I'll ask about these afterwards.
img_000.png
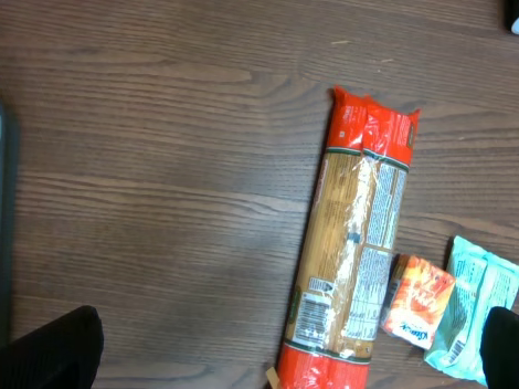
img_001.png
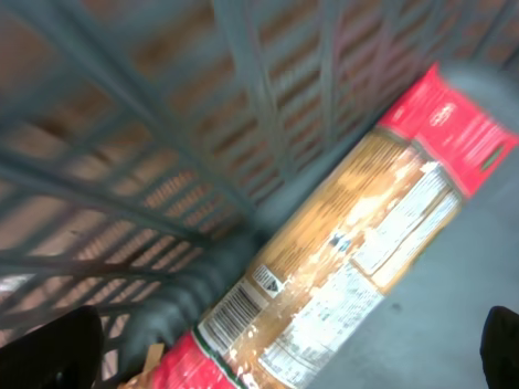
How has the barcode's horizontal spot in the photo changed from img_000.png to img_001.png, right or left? left
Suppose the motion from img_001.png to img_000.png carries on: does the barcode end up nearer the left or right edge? right
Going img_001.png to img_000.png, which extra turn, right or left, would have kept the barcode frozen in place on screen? right
